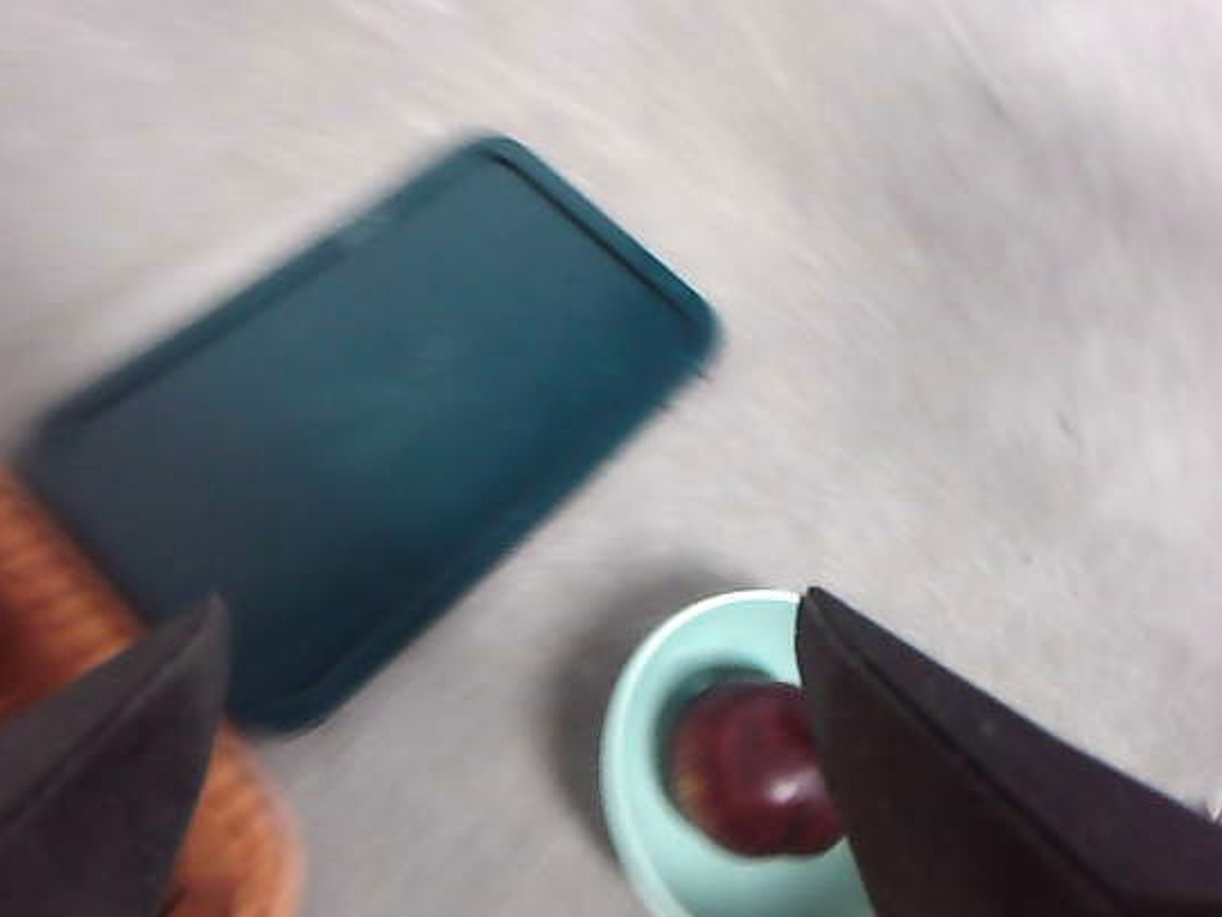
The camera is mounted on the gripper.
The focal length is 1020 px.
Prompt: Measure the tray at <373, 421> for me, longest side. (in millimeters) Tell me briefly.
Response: around 267mm

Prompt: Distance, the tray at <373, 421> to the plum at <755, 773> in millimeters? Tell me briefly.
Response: roughly 199mm

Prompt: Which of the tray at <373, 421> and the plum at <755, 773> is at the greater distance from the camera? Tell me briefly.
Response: It's the tray.

